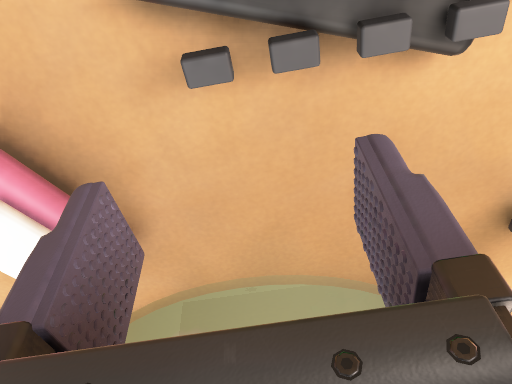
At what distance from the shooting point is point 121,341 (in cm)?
11.6

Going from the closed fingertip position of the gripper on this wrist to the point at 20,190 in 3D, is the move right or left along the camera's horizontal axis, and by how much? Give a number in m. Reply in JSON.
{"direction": "left", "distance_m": 0.155}

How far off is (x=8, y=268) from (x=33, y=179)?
0.243 feet

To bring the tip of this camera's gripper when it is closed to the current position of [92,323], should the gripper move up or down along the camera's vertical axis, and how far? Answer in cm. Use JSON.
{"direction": "down", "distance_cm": 3.2}

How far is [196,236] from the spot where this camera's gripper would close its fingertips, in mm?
216

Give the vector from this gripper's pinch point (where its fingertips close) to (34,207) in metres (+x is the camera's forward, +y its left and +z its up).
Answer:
(0.132, 0.150, -0.007)

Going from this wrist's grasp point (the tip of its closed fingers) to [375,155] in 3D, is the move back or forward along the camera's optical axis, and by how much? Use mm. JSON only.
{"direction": "back", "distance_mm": 24}

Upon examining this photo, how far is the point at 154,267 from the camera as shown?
1.195 ft

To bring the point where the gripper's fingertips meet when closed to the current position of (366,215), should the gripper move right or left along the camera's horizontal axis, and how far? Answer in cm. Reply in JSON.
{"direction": "right", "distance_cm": 4.0}

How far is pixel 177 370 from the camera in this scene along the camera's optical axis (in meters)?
0.06

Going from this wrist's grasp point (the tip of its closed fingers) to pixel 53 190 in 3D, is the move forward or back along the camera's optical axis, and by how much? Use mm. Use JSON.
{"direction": "forward", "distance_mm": 145}

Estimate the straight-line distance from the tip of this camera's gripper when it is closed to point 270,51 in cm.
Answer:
9.9

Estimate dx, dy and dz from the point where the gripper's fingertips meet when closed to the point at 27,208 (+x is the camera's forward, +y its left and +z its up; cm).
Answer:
(13.0, 15.3, -0.8)

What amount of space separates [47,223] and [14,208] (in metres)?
0.02

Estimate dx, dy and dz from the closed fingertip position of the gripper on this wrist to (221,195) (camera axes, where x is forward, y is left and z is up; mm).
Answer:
(177, 22, 1)

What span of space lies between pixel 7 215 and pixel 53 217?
0.03 meters

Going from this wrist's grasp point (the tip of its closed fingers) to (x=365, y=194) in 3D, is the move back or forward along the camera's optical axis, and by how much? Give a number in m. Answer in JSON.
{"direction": "back", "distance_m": 0.020}

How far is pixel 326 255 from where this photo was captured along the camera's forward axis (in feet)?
1.20

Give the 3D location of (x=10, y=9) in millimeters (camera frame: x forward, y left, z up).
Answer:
(211, 138, 103)

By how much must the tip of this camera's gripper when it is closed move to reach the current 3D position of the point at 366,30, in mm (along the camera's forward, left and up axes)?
(57, -62, 85)
